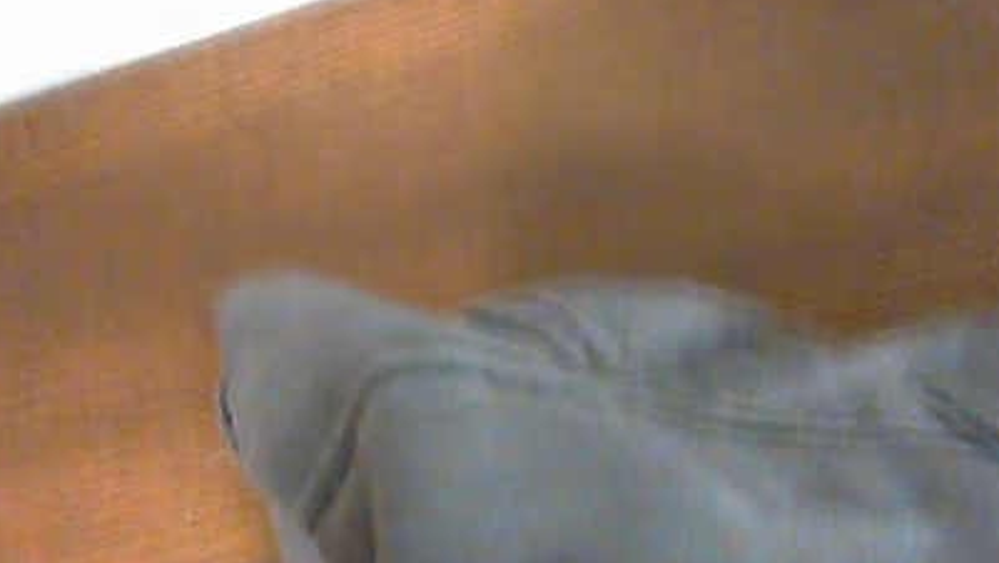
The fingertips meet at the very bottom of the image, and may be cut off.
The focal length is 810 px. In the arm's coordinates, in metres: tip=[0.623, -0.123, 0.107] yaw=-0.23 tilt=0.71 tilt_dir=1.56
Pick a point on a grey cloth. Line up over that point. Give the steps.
Grey cloth: pixel (945, 509)
Going straight down, the gripper lands at: (519, 499)
Gap right in the picture ≈ 0.099 m
Gap up in the picture ≈ -0.001 m
Picture right, in the arm's axes = (cos(yaw), sin(yaw)) = (cos(-0.23), sin(-0.23)) = (0.974, -0.228)
Picture up, in the arm's axes = (-sin(yaw), cos(yaw)) = (0.228, 0.974)
Move = gap right × picture right + gap up × picture up = 0.099 × (0.974, -0.228) + (-0.001) × (0.228, 0.974) = (0.096, -0.024) m
Target = tip + move = (0.623, -0.123) + (0.096, -0.024) = (0.719, -0.147) m
Length of the move = √(0.096² + (-0.024)²) = 0.099 m
Lined up to begin with (within 0.02 m)? 0.099 ≥ 0.02, so no
